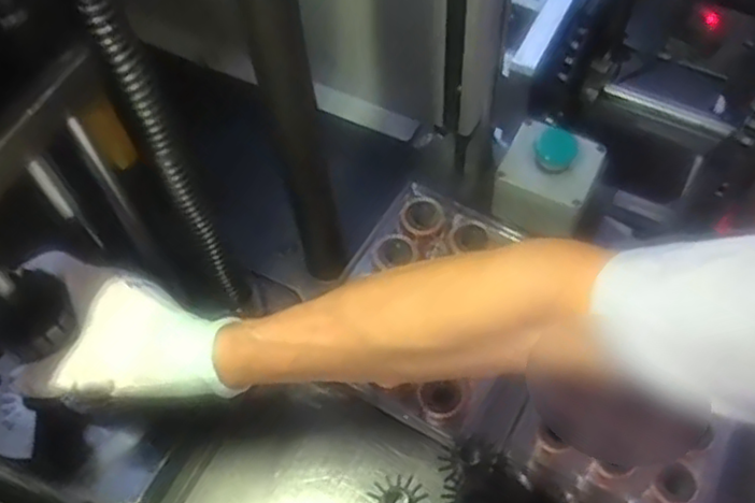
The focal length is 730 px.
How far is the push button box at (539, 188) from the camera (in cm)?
65.2
